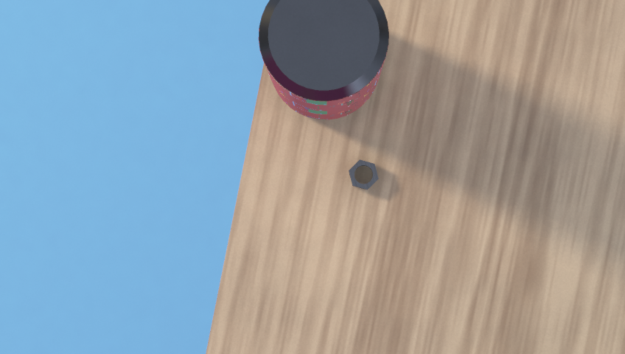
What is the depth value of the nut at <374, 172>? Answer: It's about 82.8 cm away.
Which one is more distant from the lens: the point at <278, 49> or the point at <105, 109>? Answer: The point at <105, 109> is the farther one.
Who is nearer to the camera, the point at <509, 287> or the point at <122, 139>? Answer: That would be the point at <509, 287>.
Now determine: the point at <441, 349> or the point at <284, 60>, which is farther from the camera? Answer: That's the point at <441, 349>.
